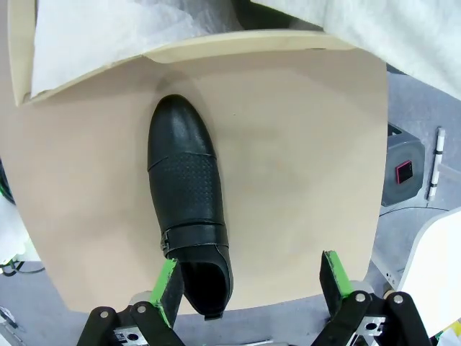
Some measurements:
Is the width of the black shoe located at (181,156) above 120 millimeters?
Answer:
no
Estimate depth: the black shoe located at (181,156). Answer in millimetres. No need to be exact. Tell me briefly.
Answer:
Along the camera's viewing axis, the black shoe located at (181,156) is 275 millimeters out.
